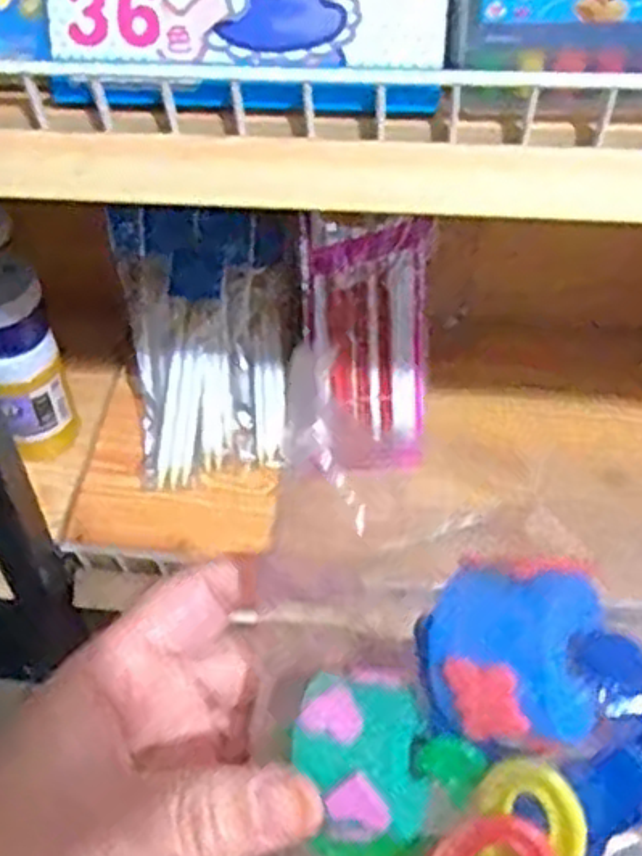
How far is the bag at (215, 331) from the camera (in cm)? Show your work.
Endpoints: (166, 209), (187, 486)
Physical size ~ 22.6 cm
Size in the image = sqrt((187 - 166)**2 + (486 - 209)**2) = 278 px
Focal length ~ 970 px
Depth = focal length * physical size / size in the image = 970 * 22.6 / 278 = 78.9 cm
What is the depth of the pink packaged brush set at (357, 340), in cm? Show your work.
Endpoints: (364, 218), (359, 466)
Physical size ~ 19.8 cm
Size in the image = sqrt((364 - 359)**2 + (466 - 218)**2) = 248 px
Depth = focal length * physical size / size in the image = 970 * 19.8 / 248 = 77.4 cm
